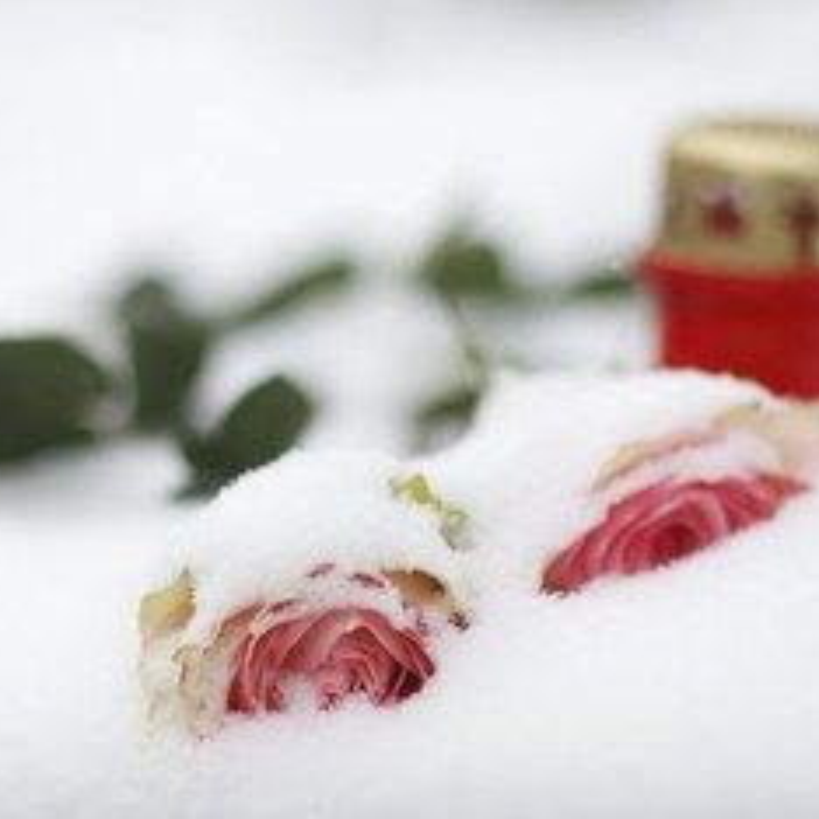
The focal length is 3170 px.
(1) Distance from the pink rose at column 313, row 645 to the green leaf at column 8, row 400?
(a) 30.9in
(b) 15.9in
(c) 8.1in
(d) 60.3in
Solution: (c)
